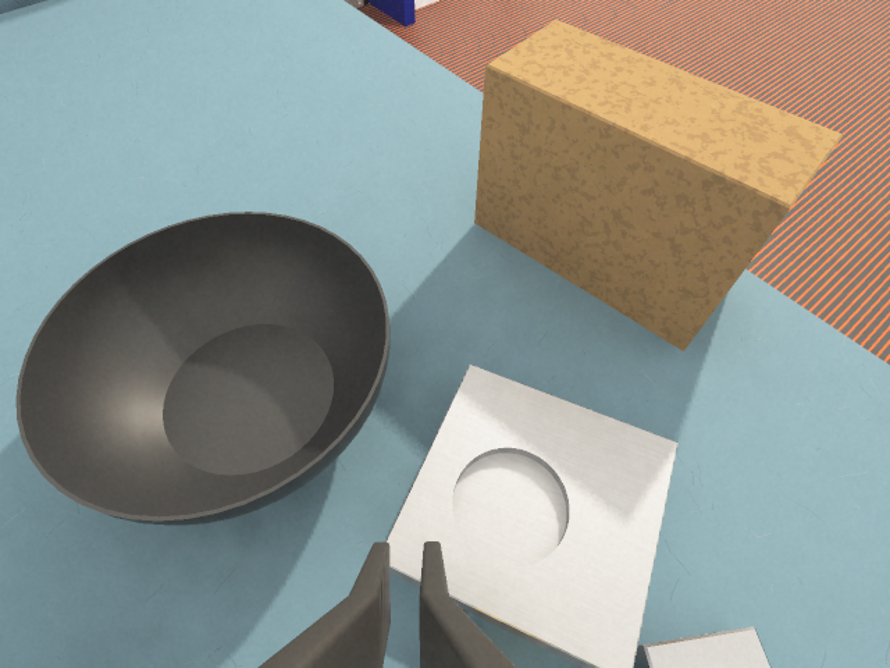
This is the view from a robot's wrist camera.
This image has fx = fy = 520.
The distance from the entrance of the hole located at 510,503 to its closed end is 0.5 cm.
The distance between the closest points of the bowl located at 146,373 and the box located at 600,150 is 8.0 cm.
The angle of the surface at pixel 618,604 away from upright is 90°.
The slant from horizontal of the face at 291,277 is 52°.
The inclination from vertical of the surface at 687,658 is 90°.
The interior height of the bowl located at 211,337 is 4.4 cm.
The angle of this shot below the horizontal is 57°.
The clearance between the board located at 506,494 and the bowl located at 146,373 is 2.6 cm.
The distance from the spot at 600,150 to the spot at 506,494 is 13.4 cm.
